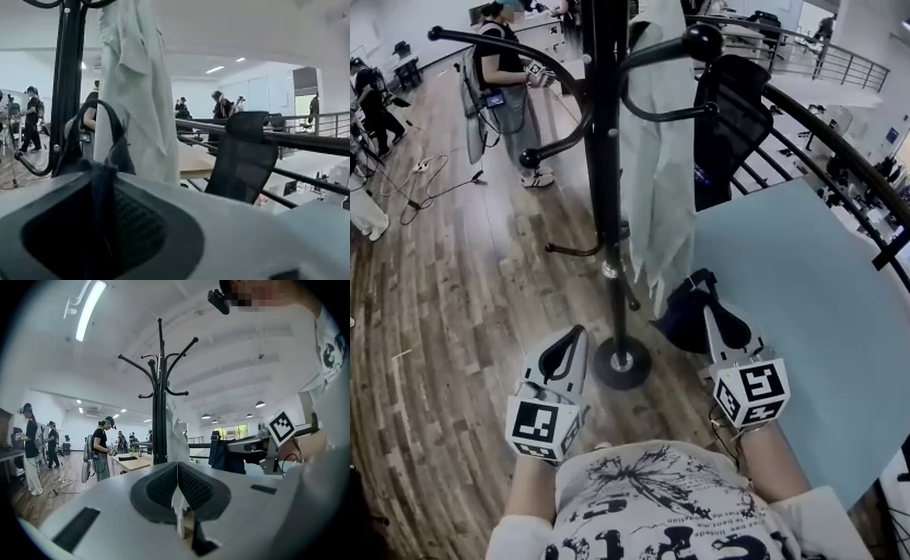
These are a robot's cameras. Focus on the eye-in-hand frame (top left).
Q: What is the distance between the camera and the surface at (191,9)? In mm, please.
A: The surface at (191,9) sits about 2788 mm away.
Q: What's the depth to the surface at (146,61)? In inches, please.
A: 12.6 in.
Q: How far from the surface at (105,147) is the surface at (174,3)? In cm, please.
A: 329.3 cm or so.
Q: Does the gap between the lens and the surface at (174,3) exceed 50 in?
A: Yes
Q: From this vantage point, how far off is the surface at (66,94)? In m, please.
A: Depth: 0.254 m.
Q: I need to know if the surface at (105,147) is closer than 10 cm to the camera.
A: No
